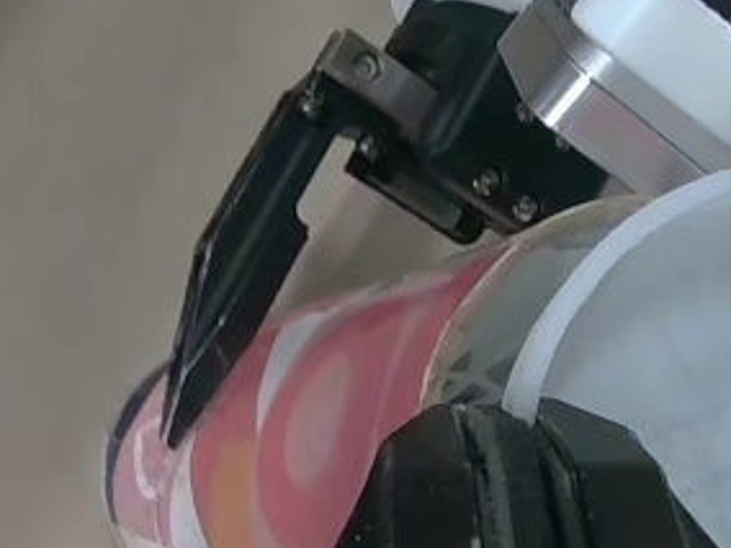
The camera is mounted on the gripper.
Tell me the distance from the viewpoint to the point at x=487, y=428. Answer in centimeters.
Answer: About 8.3 cm
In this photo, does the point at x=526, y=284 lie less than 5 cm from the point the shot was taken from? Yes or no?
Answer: No
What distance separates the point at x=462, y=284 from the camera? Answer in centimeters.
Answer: About 12.1 cm
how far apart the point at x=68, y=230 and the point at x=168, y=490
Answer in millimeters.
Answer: About 73 mm
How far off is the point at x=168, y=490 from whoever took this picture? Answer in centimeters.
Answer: About 18.5 cm
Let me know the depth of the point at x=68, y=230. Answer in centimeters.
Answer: About 23.0 cm
